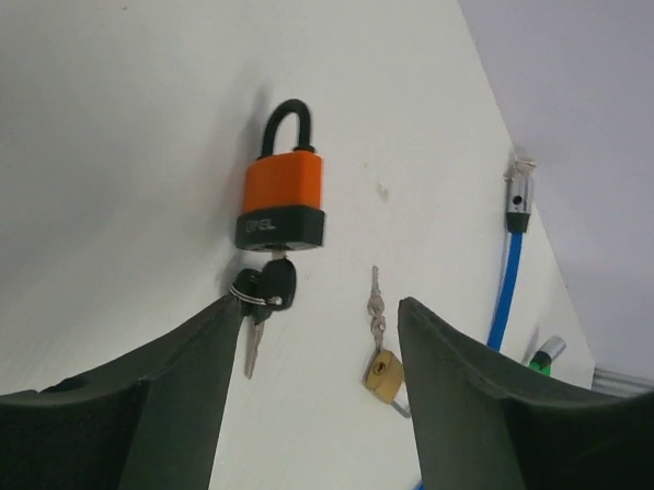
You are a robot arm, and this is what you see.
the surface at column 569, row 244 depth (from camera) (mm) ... 586
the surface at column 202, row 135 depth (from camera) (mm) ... 194
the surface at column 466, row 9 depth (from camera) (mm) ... 372
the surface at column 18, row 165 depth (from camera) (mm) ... 143
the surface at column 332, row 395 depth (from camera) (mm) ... 266
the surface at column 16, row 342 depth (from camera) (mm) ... 144
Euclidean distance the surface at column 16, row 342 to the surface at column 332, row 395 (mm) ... 176
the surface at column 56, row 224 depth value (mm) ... 152
